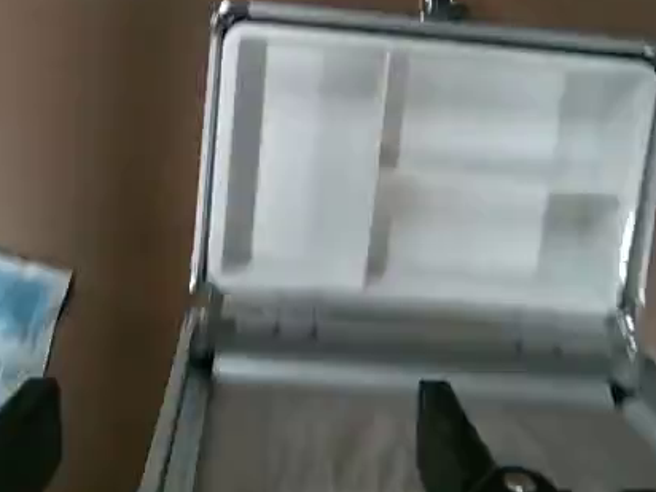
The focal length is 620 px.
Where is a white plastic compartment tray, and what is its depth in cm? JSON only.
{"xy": [422, 171], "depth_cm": 34.8}
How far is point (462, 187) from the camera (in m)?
0.350
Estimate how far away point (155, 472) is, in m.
0.222
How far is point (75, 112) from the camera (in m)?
0.450
